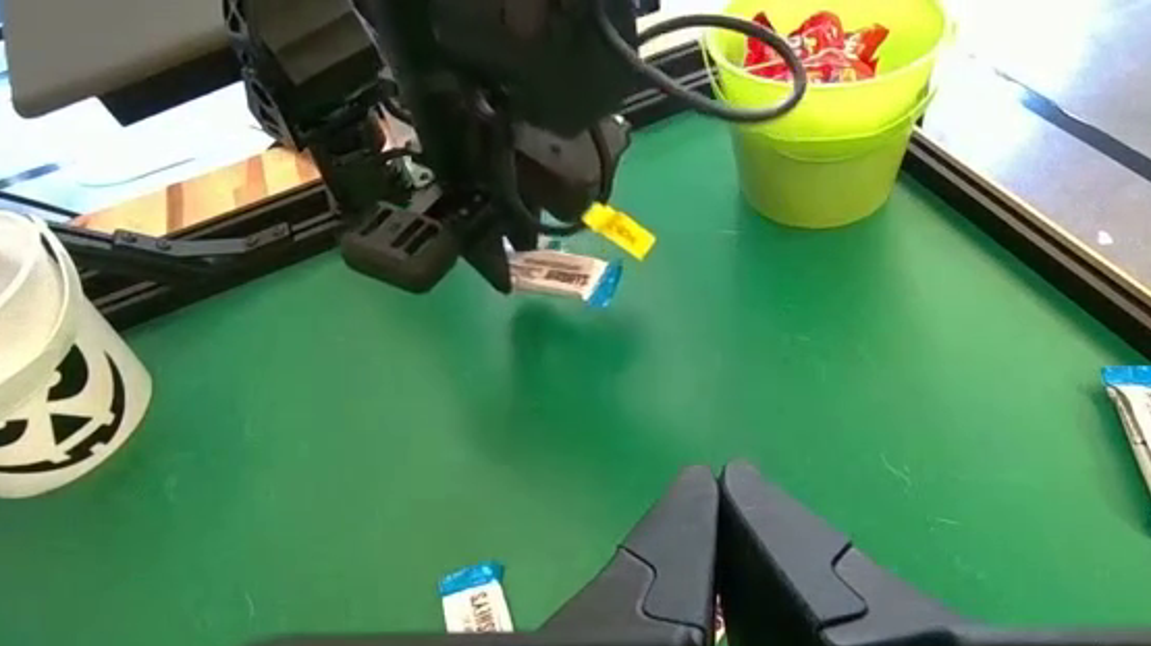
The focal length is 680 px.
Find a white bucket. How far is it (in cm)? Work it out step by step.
Pixel: (65, 381)
Opposite edges: (65, 250), (65, 482)
Apparent span = 482 - 250 = 232 px
True span ~ 13.9 cm
Depth = focal length * true span / apparent span = 680 * 13.9 / 232 = 40.7 cm
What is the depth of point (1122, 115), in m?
1.899
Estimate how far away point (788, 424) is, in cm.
37.8
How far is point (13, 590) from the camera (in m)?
0.367
